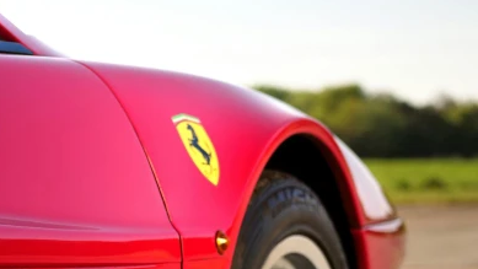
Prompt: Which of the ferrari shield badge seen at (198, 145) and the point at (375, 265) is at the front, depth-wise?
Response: the ferrari shield badge seen at (198, 145)

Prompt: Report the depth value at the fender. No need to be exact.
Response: approx. 2.0m

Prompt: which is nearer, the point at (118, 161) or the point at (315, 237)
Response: the point at (118, 161)

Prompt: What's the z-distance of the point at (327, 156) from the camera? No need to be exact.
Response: approx. 2.4m

